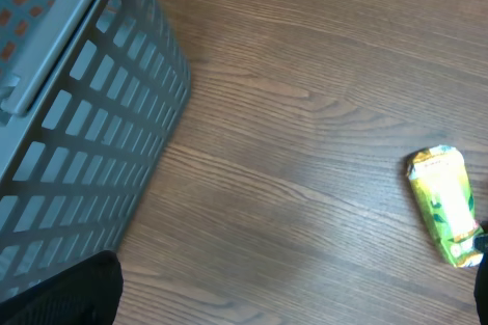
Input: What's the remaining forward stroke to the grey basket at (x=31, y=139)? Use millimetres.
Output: approx. 104 millimetres
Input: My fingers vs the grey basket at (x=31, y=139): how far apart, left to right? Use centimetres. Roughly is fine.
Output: 15 centimetres to the left
